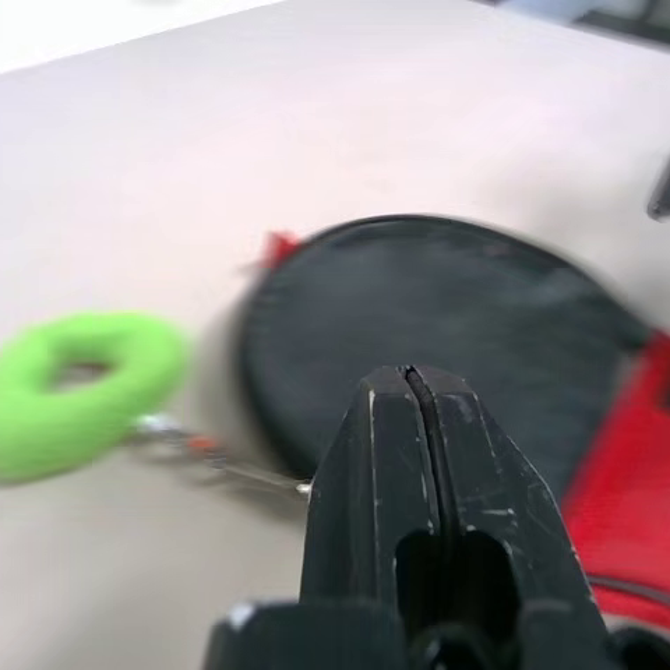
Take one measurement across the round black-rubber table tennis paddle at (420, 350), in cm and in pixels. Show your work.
Physical span ≈ 16.1 cm
Opposite edges: (238, 336), (626, 366)
Span in pixels = √((626 − 238)² + (366 − 336)²) = 389 px
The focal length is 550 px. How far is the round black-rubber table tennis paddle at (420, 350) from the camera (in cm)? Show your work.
Distance from the camera = focal length × physical span ÷ span in pixels = 550 × 16.1 ÷ 389 = 22.8 cm
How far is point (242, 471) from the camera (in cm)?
19.0
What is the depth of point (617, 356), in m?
0.234
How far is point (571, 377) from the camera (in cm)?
21.7
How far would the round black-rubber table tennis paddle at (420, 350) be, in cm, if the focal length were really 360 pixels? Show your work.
Distance from the camera = focal length × physical span ÷ span in pixels = 360 × 16.1 ÷ 389 = 14.9 cm
